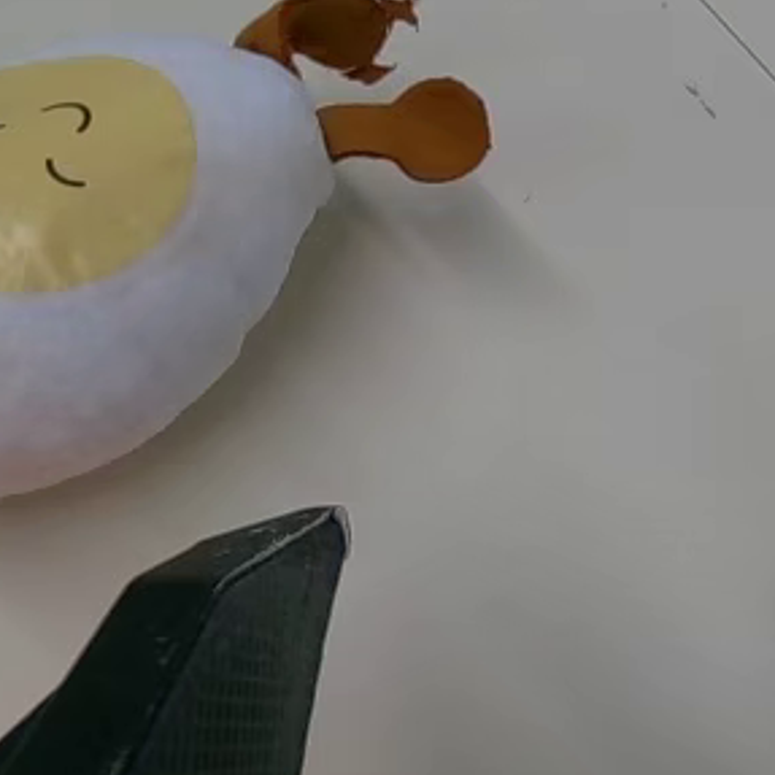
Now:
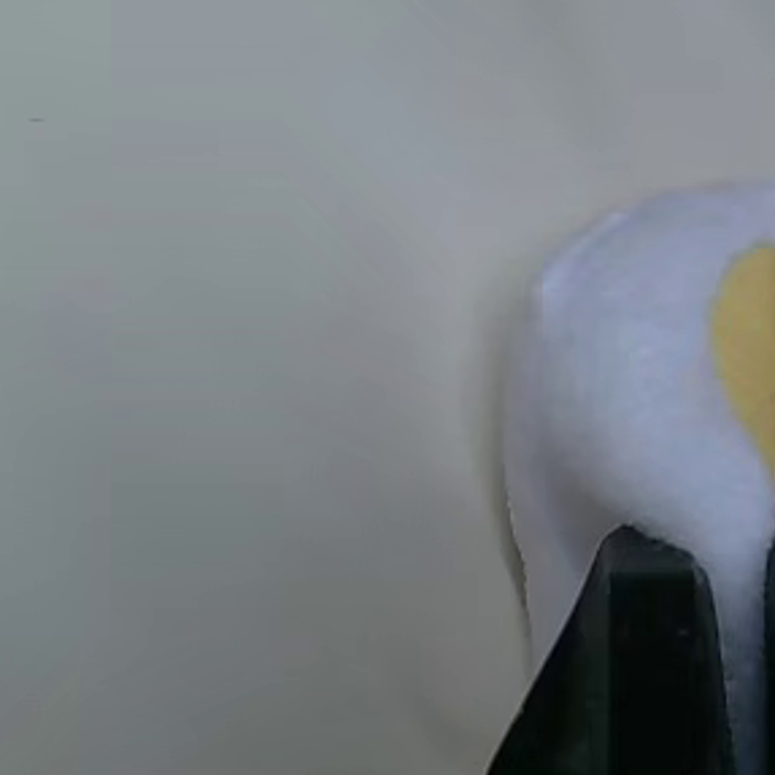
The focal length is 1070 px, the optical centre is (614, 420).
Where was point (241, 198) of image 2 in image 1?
out of view
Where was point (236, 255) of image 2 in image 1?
out of view
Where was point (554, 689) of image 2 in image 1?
on the gripper
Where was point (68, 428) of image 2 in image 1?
out of view
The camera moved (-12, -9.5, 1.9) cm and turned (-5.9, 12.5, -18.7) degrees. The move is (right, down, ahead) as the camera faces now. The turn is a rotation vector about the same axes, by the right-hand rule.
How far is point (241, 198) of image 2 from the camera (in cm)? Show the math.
Match in image 1: out of view, so can't triangulate
Depth by eye ≈ 12.5 cm
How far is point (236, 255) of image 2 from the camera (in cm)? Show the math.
Match in image 1: out of view, so can't triangulate
Depth by eye ≈ 12.3 cm
